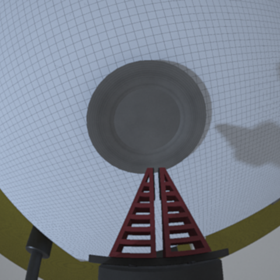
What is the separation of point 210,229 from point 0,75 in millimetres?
600

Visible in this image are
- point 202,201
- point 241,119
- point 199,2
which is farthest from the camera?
point 202,201

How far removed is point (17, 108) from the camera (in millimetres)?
195

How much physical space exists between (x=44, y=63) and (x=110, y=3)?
11.6cm

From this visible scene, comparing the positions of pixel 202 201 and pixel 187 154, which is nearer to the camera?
pixel 187 154

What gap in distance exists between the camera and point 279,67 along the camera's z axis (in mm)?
200

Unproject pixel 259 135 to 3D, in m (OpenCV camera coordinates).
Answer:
(0.237, -0.009, 0.261)

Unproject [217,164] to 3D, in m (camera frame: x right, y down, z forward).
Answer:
(0.145, 0.046, 0.279)

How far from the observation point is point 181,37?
17.8cm

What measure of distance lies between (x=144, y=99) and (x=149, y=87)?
0.017 metres

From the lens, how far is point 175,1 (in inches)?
6.02

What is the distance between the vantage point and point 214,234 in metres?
2.179

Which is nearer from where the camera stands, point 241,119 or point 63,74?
point 63,74

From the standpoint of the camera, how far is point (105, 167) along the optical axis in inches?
10.11

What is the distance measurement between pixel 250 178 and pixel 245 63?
0.864 feet

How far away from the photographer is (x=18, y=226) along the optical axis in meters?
1.678

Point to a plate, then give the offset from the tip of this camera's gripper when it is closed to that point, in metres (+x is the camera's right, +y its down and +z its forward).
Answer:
[146,116], offset (-0.006, -0.058, 0.080)

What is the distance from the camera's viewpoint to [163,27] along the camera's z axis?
0.559ft
